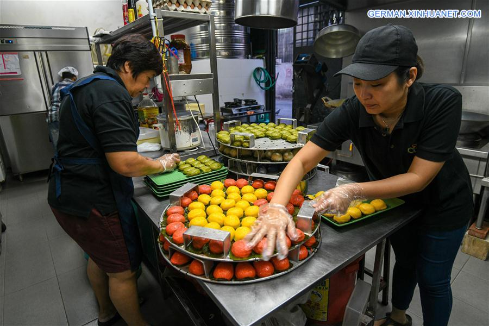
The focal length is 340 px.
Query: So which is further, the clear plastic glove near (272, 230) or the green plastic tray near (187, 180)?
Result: green plastic tray
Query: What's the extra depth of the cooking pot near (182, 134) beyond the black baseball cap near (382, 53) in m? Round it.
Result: 0.8
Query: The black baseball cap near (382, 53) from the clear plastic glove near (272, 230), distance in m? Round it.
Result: 0.6
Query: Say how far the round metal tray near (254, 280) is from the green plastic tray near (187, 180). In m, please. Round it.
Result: 0.7
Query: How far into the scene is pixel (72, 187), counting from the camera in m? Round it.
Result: 1.3
